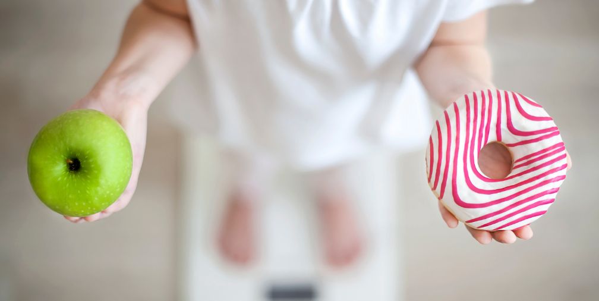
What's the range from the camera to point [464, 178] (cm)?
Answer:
53.2 cm.
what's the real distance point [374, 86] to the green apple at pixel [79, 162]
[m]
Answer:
0.279 m.
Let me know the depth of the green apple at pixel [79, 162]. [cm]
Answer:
52.3 cm.
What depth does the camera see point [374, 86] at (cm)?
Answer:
67.6 cm.
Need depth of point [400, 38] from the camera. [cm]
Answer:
59.0 cm.
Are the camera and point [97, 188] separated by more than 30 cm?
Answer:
Yes.
